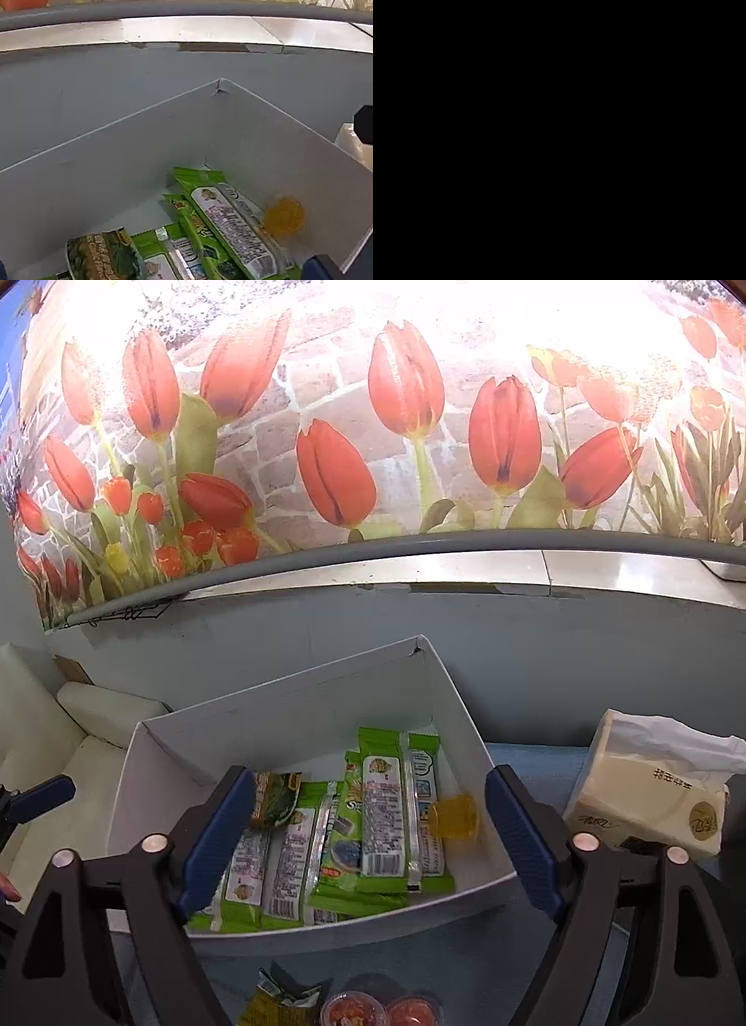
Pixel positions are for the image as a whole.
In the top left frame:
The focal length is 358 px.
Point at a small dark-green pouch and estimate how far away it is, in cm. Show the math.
Location: (105, 261)
Opposite edges: (68, 268), (135, 258)
Size in the image = sqrt((135 - 68)^2 + (268 - 258)^2) = 68 px
Physical size: about 5.7 cm
Depth = focal length * physical size / size in the image = 358 * 5.7 / 68 = 30.0 cm
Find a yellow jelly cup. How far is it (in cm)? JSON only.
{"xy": [285, 214], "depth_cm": 33.7}
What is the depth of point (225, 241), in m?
0.304
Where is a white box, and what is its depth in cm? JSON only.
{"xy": [23, 185], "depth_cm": 25.2}
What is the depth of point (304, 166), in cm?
31.9
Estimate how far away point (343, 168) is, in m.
0.283
